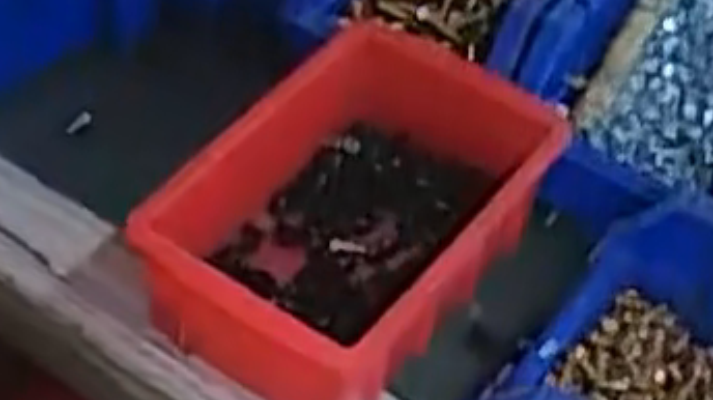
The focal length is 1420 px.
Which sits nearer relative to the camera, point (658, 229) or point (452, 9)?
point (658, 229)

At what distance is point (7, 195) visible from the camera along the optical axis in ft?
1.811

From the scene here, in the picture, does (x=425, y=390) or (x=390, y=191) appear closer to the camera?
(x=425, y=390)

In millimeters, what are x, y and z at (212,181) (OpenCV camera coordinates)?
(-53, -7, 520)

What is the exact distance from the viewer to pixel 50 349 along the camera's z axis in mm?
521

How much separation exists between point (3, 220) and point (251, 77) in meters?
0.114

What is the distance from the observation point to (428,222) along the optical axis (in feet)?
1.794

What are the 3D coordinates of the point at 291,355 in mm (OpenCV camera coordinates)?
(-21, 49, 447)

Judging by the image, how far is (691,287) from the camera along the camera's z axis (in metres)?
0.474

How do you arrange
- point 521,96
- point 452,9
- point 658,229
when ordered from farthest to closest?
point 452,9 > point 521,96 > point 658,229

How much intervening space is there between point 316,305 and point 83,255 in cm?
9.3

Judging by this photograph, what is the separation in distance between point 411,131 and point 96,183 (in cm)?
12.4

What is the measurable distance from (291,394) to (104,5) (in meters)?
0.212

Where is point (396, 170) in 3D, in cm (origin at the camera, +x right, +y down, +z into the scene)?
(1.6, -1.1, 55.4)

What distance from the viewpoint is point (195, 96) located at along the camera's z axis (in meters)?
0.571

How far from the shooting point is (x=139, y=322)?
49.9cm

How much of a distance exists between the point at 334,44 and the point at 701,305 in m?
0.171

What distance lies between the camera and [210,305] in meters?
0.462

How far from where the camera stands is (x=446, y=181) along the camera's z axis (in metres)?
0.545

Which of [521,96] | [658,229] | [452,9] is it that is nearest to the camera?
[658,229]

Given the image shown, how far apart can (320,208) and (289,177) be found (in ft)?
0.055

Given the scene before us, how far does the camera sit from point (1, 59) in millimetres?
544

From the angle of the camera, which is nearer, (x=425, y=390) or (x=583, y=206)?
(x=425, y=390)
